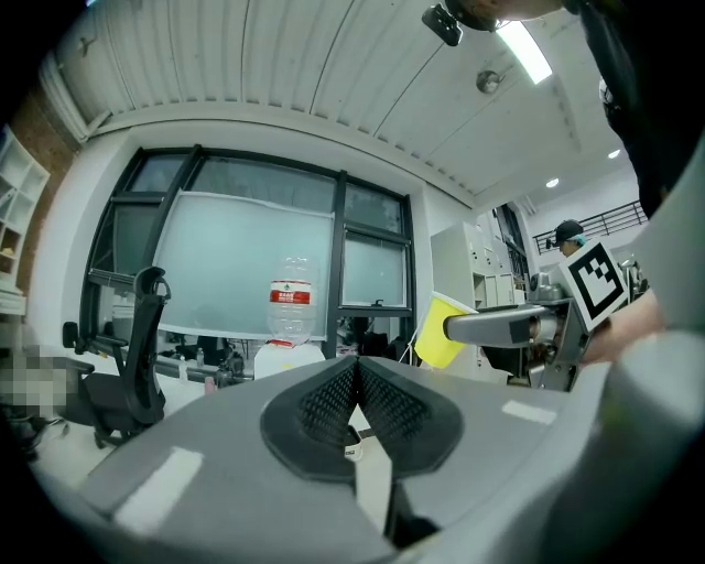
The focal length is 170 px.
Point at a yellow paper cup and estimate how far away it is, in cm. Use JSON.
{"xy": [436, 351], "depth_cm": 17.1}
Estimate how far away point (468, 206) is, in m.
2.19
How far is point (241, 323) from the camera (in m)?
1.14
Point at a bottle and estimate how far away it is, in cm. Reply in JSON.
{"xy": [292, 292], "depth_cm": 69.0}
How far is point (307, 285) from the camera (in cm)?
72.9
